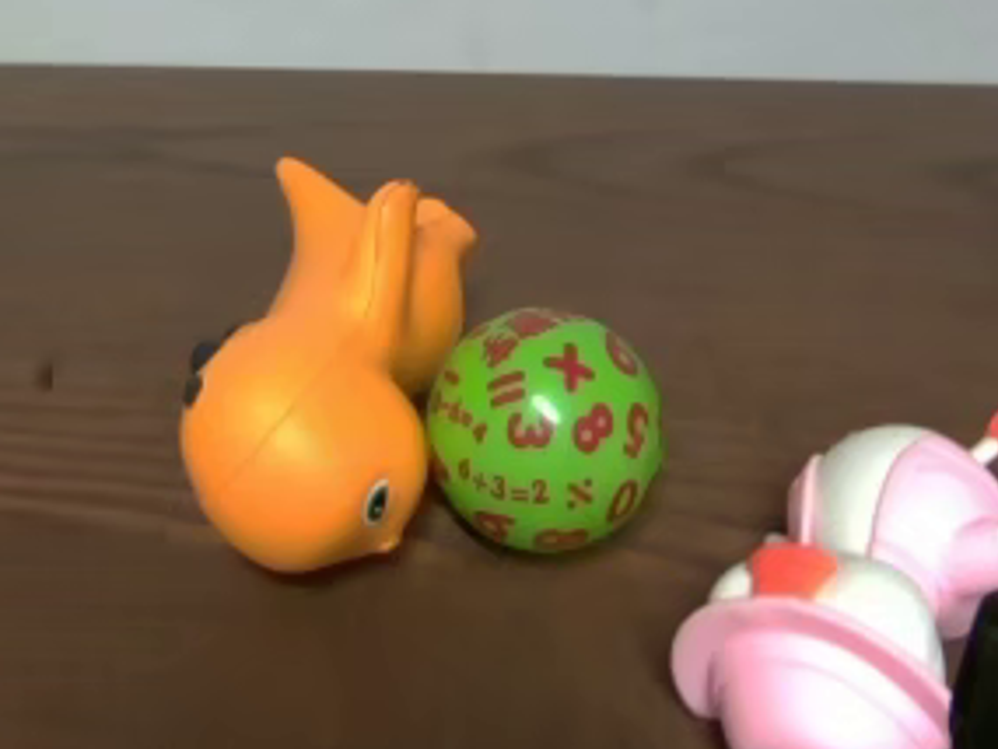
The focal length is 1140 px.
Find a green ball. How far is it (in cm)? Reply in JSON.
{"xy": [541, 400], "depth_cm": 29.6}
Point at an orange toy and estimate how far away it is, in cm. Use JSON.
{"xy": [299, 428], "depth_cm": 29.5}
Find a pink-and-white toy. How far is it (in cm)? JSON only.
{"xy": [803, 663], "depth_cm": 24.4}
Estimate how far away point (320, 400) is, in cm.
30.0
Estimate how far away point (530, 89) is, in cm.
61.2
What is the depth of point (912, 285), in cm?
44.1
